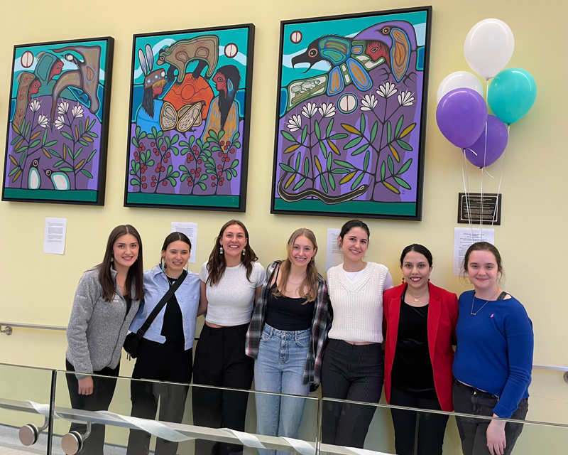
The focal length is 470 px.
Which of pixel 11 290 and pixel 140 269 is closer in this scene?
pixel 140 269

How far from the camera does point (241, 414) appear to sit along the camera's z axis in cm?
162

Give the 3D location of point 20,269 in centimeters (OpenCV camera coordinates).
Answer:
(-199, 32, 355)

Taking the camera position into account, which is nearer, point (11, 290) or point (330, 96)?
point (330, 96)

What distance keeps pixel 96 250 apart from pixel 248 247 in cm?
125

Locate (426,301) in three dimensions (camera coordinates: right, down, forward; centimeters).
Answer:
(75, 39, 248)

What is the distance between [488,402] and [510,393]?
0.14m

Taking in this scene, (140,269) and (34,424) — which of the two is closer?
(34,424)

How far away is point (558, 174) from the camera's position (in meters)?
2.63

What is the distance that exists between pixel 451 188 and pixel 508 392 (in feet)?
3.84

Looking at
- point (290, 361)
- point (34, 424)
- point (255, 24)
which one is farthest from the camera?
point (255, 24)

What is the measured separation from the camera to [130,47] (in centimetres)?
340

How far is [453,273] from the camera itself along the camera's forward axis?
109 inches

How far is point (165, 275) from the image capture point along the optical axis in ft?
9.16

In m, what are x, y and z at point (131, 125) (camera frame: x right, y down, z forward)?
(-1.07, -0.72, 3.31)

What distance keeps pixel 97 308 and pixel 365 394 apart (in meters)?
1.49

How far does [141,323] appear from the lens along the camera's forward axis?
273 cm

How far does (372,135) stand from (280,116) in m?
0.61

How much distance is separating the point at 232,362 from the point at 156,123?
1.71 metres

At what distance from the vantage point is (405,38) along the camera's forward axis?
2.84m

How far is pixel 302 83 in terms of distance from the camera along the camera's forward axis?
3014mm

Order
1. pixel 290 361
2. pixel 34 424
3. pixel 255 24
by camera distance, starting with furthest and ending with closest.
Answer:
pixel 255 24 > pixel 290 361 > pixel 34 424

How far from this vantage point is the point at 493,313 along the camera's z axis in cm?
228
